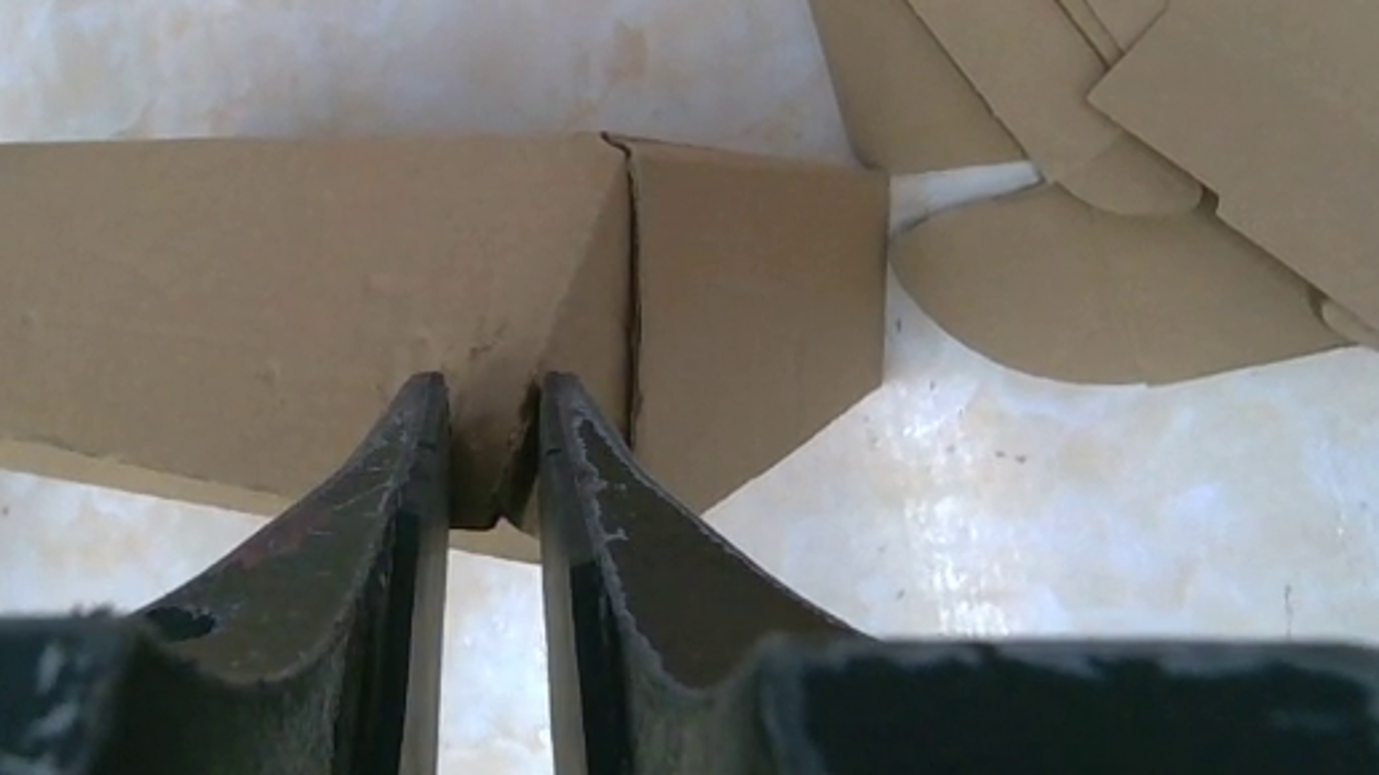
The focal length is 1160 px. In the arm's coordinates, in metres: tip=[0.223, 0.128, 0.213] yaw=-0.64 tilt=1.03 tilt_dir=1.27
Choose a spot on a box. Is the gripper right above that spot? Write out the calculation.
Box: at (65, 295)
Spot straight below the gripper: (658, 380)
Offset right in the image ≈ -0.089 m
Offset up in the image ≈ 0.015 m
Image right, in the arm's axes = (cos(yaw), sin(yaw)) = (cos(-0.64), sin(-0.64)) = (0.802, -0.597)
Image up, in the arm's axes = (-sin(yaw), cos(yaw)) = (0.597, 0.802)
Move = offset right × image right + offset up × image up = -0.089 × (0.802, -0.597) + 0.015 × (0.597, 0.802) = (-0.062, 0.065) m
Target = tip + move = (0.223, 0.128) + (-0.062, 0.065) = (0.161, 0.193) m
Distance to move = √((-0.062)² + 0.065²) = 0.090 m
Lined up (within 0.02 m)? 0.090 ≥ 0.02, so no
